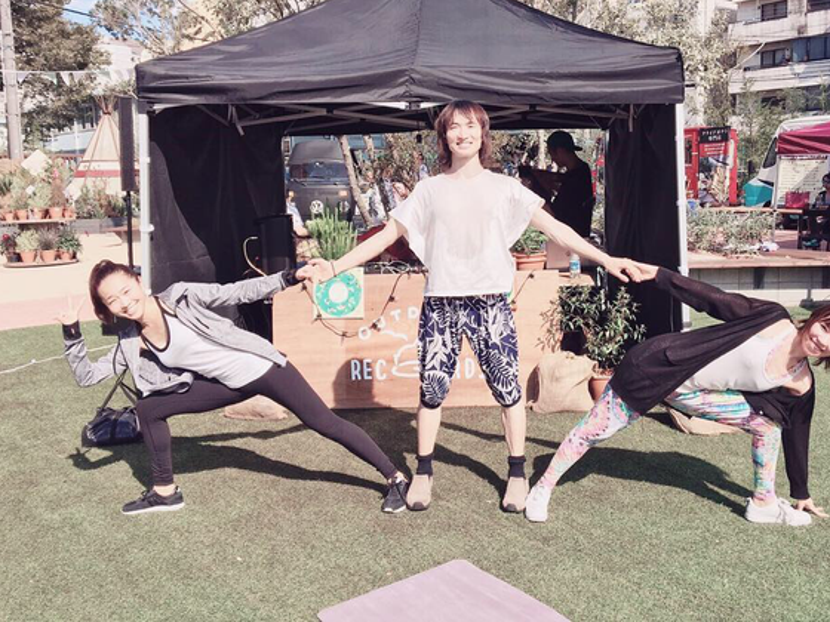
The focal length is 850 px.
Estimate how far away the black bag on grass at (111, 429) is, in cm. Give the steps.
Edges: (80, 436), (141, 433)
Real span ≈ 35.7 cm
Span in the image = √((141 - 80)² + (436 - 433)²) = 61 px
Distance = focal length · real span / span in the image = 850 · 35.7 / 61 = 497.5 cm
